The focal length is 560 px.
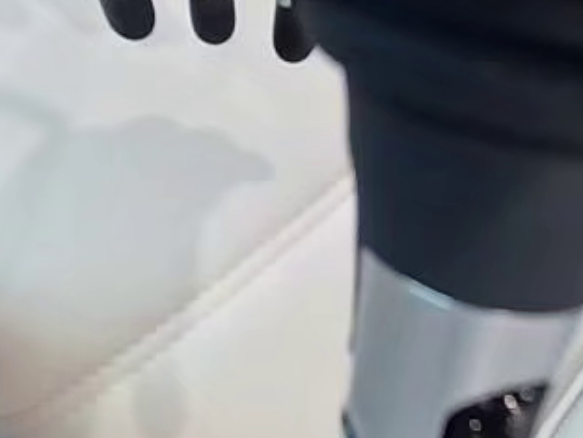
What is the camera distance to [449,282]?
59 millimetres

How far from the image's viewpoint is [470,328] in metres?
0.059

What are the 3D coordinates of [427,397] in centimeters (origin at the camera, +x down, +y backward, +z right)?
(1.9, -6.3, 1.5)

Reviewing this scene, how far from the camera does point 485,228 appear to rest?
56 millimetres

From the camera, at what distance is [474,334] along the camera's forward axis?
5.9 centimetres

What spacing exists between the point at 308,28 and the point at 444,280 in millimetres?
31

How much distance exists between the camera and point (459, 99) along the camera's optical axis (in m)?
0.050

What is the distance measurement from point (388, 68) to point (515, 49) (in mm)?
11

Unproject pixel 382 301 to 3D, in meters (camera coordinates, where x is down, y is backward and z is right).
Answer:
(0.009, -0.064, 0.010)

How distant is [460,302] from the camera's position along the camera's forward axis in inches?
2.31

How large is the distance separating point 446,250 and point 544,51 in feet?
0.072

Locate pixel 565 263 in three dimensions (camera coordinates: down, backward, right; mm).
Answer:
(4, -53, 26)

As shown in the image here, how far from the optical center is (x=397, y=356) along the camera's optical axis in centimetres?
6.4

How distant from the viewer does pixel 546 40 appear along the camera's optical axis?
0.149ft

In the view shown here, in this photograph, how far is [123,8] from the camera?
0.465 feet

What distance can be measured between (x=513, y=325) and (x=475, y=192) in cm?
1.4
